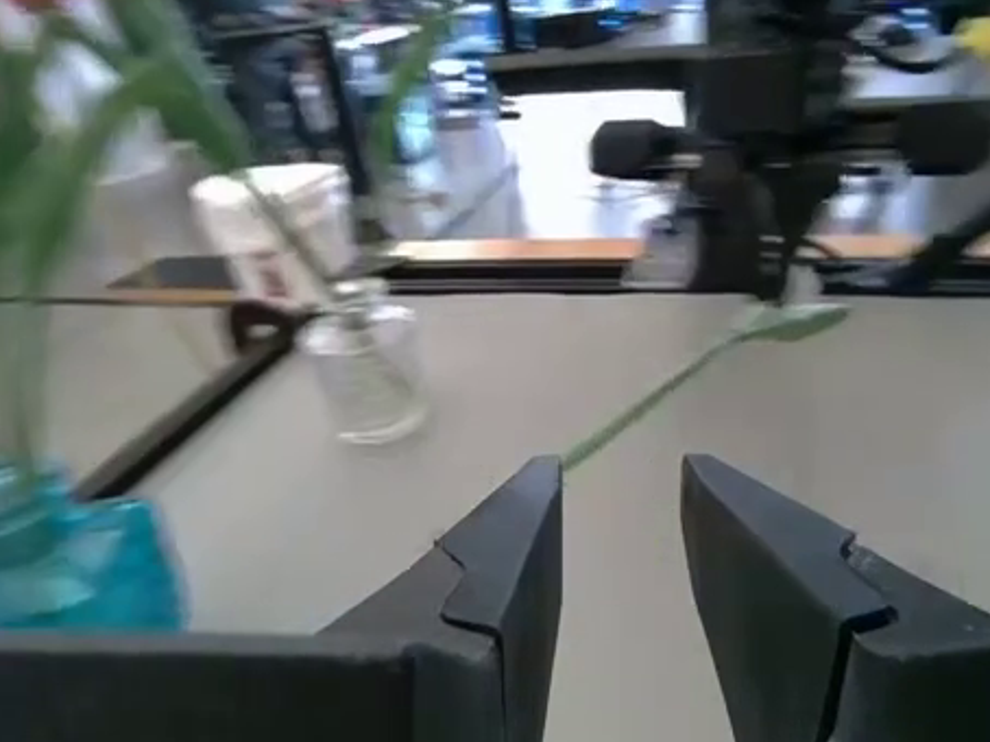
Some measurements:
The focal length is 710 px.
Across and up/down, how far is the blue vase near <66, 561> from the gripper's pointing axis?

The sideways and vertical offset from the gripper's axis to the blue vase near <66, 561> is 18.8 cm to the left and 9.5 cm down.

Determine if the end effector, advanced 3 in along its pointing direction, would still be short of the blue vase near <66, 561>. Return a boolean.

True

